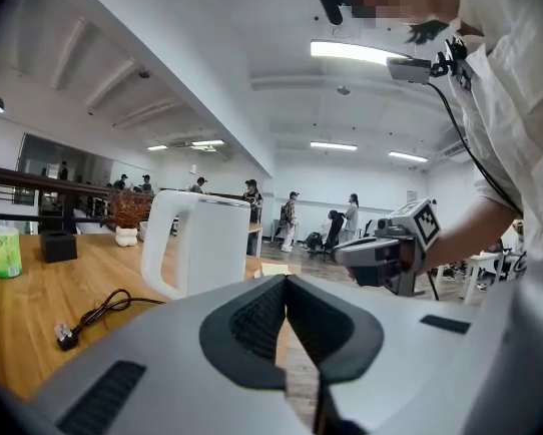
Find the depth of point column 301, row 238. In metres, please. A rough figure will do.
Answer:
About 5.11 m from the camera.
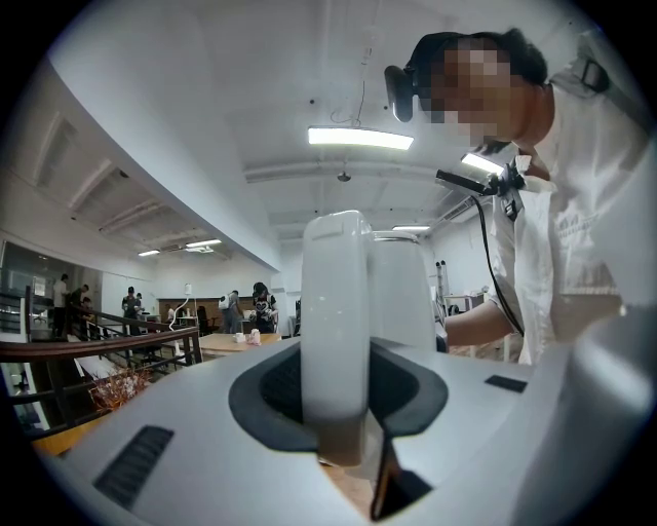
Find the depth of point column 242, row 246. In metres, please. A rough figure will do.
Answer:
About 2.38 m from the camera.
